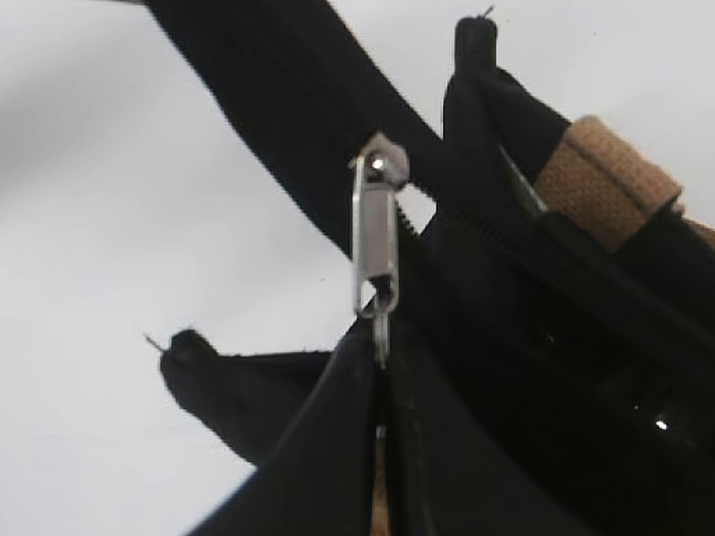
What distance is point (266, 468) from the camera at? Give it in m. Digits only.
0.080
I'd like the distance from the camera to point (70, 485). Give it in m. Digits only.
0.321
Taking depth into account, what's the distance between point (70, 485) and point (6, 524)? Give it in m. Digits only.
0.033
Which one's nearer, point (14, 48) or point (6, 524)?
point (6, 524)
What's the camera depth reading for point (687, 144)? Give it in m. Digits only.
0.317
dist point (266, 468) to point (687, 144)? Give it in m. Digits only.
0.301
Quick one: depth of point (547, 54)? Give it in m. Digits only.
0.339
